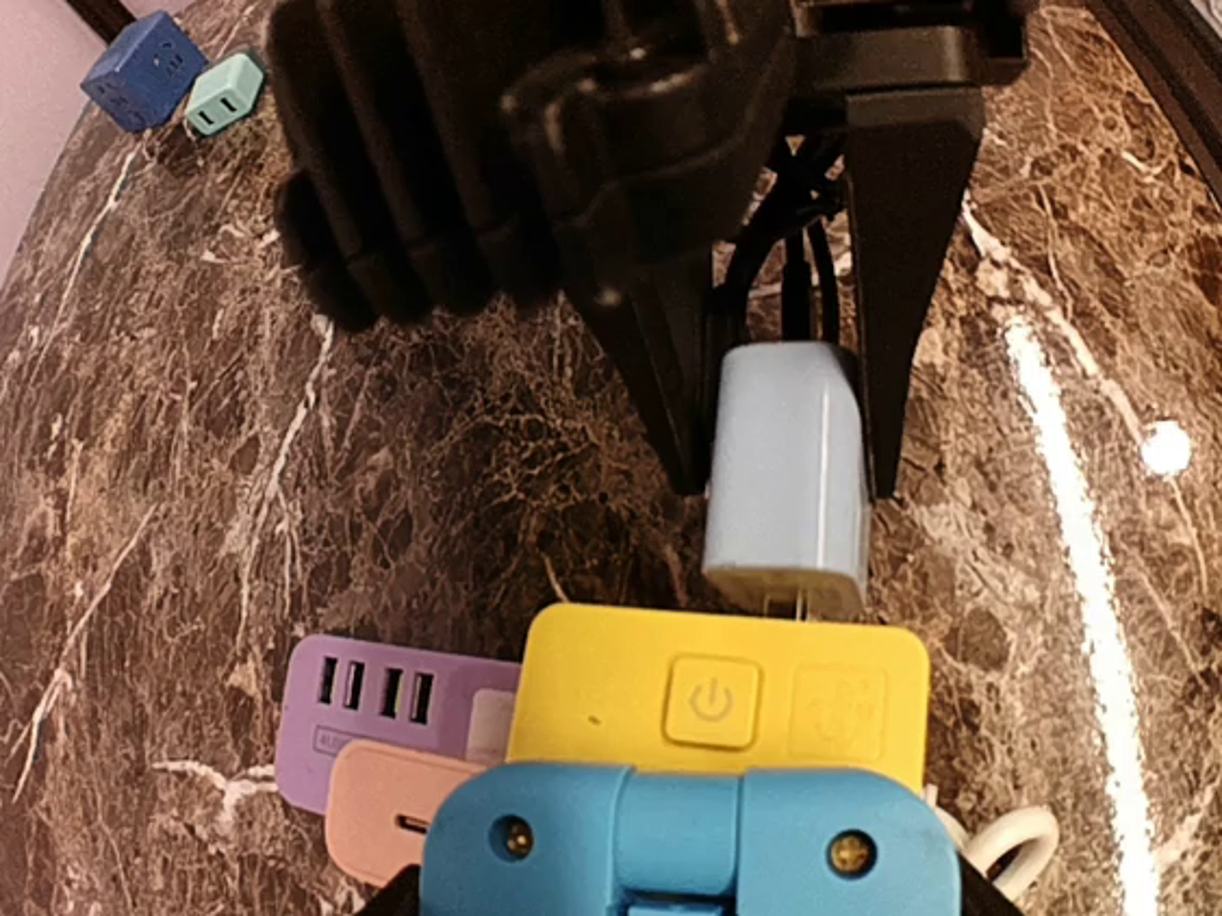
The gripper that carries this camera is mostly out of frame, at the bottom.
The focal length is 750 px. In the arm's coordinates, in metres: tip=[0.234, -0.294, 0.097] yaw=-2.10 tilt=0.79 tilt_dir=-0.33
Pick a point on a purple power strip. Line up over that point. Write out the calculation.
Purple power strip: pixel (352, 689)
Where the gripper would land: (683, 901)
Offset right in the picture ~ -0.100 m
Offset up in the picture ~ 0.038 m
Picture right, in the arm's axes = (cos(yaw), sin(yaw)) = (cos(-2.10), sin(-2.10)) = (-0.505, -0.863)
Picture up, in the arm's axes = (-sin(yaw), cos(yaw)) = (0.863, -0.505)
Move = offset right * picture right + offset up * picture up = -0.100 * (-0.505, -0.863) + 0.038 * (0.863, -0.505) = (0.083, 0.067) m
Goal = tip + move = (0.234, -0.294) + (0.083, 0.067) = (0.317, -0.227) m
Length of the move = sqrt(0.083**2 + 0.067**2) = 0.107 m
Lined up before moving (within 0.02 m)? 0.107 >= 0.02, so no
